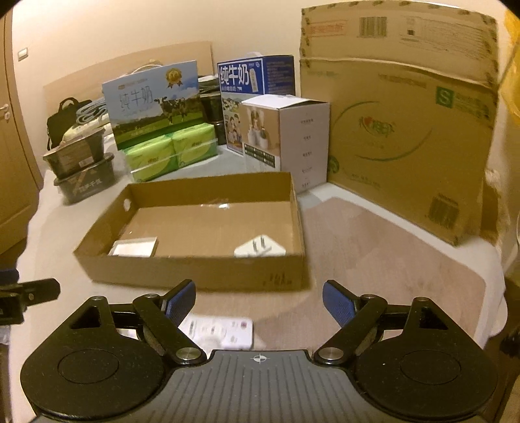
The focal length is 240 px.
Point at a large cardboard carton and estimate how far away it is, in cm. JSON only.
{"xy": [286, 129], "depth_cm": 39.0}
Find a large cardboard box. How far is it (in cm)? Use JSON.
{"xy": [405, 74], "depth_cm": 26.7}
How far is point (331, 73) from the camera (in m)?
0.379
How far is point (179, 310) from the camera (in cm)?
10.1
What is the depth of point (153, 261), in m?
0.272
